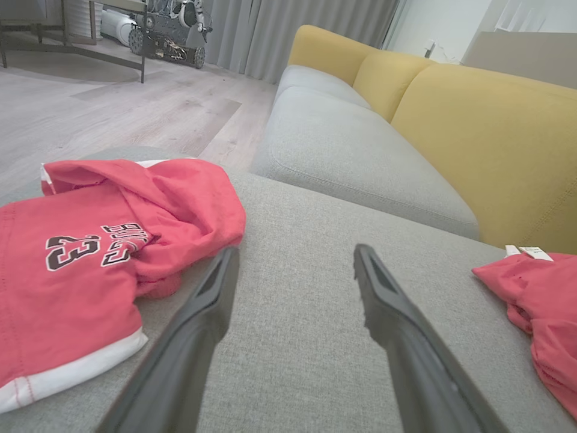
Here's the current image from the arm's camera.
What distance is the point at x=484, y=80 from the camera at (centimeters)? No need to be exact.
94 cm
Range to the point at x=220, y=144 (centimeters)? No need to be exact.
150 cm
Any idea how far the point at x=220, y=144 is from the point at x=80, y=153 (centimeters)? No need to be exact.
61 cm
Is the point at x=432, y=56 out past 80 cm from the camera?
Yes
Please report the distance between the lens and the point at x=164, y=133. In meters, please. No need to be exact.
1.40 m
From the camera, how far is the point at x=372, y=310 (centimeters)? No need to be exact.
8 cm
